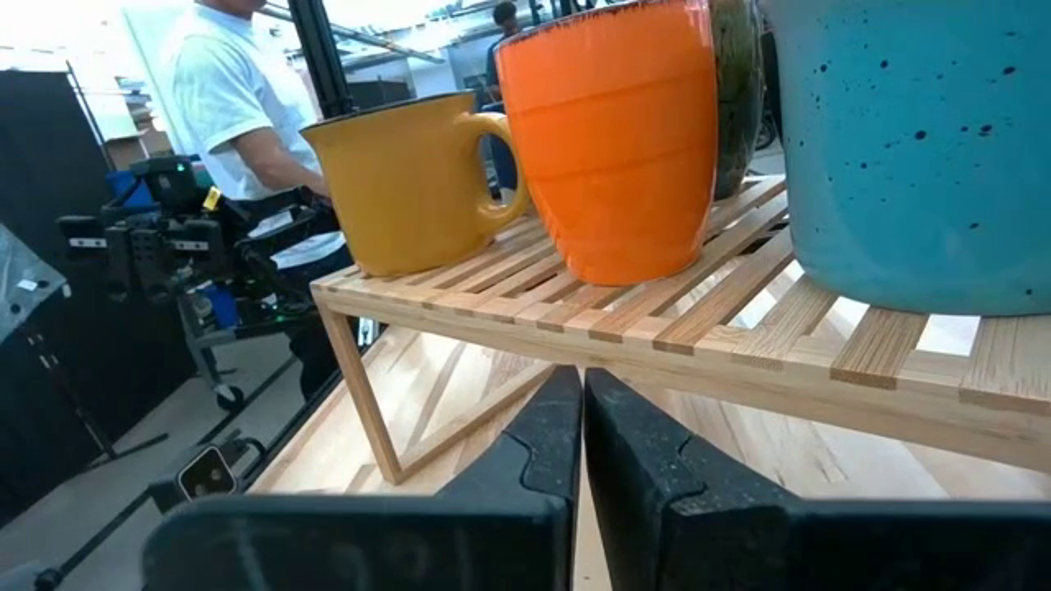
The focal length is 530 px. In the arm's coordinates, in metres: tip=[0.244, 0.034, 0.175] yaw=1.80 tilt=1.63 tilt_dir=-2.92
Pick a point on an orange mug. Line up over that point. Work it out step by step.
Orange mug: pixel (616, 140)
Spot straight below the gripper: below the picture
Offset right in the picture ≈ 0.032 m
Offset up in the picture ≈ 0.117 m
Picture right, in the arm's axes = (cos(yaw), sin(yaw)) = (cos(1.80), sin(1.80)) = (-0.227, 0.974)
Picture up, in the arm's axes = (-sin(yaw), cos(yaw)) = (-0.974, -0.227)
Move = offset right * picture right + offset up * picture up = 0.032 * (-0.227, 0.974) + 0.117 * (-0.974, -0.227) = (-0.121, 0.005) m
Target = tip + move = (0.244, 0.034) + (-0.121, 0.005) = (0.123, 0.039) m
Distance to move = sqrt((-0.121)^2 + 0.005^2) = 0.121 m
Lined up to begin with (within 0.02 m)? 0.121 >= 0.02, so no
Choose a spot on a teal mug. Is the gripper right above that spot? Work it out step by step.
Teal mug: pixel (920, 148)
Spot straight below the gripper: below the picture
Offset right in the picture ≈ 0.100 m
Offset up in the picture ≈ 0.047 m
Picture right, in the arm's axes = (cos(yaw), sin(yaw)) = (cos(1.80), sin(1.80)) = (-0.227, 0.974)
Picture up, in the arm's axes = (-sin(yaw), cos(yaw)) = (-0.974, -0.227)
Move = offset right * picture right + offset up * picture up = 0.100 * (-0.227, 0.974) + 0.047 * (-0.974, -0.227) = (-0.068, 0.087) m
Target = tip + move = (0.244, 0.034) + (-0.068, 0.087) = (0.176, 0.121) m
Distance to move = sqrt((-0.068)^2 + 0.087^2) = 0.110 m
Lined up (within 0.02 m)? 0.110 >= 0.02, so no
